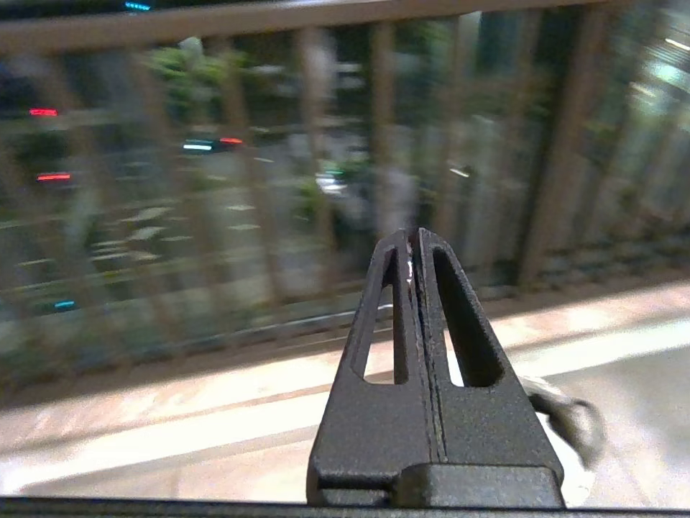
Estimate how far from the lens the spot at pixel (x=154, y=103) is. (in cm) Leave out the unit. 75.7
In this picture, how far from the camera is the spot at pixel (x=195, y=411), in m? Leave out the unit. 1.151
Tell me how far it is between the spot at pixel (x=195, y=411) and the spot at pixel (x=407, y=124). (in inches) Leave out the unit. 32.7
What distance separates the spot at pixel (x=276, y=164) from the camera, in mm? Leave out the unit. 879
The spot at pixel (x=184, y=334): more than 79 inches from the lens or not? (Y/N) N.
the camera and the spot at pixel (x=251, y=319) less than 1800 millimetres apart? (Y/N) Y.
